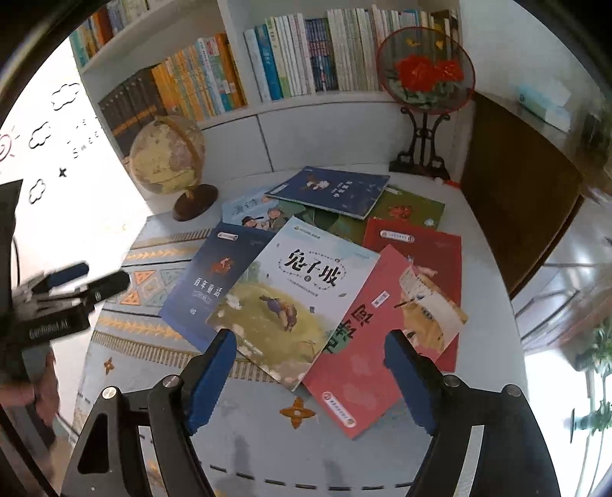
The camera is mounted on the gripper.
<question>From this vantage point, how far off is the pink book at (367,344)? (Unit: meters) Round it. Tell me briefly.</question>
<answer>Around 0.28 metres.</answer>
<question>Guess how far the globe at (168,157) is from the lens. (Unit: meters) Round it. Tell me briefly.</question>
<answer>Looks like 0.38 metres.</answer>
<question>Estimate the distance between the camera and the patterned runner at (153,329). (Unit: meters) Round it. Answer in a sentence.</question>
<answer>I'd say 0.36 metres.</answer>
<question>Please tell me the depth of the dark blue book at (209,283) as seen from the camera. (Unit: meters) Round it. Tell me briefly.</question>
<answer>Looks like 0.38 metres.</answer>
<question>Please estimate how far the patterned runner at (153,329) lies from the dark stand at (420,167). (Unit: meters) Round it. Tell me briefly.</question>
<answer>About 0.68 metres apart.</answer>
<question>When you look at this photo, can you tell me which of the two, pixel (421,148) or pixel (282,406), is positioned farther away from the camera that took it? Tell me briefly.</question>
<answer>Pixel (421,148), I'd say.</answer>
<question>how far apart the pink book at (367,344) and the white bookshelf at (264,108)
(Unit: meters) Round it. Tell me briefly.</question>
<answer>About 0.53 metres apart.</answer>
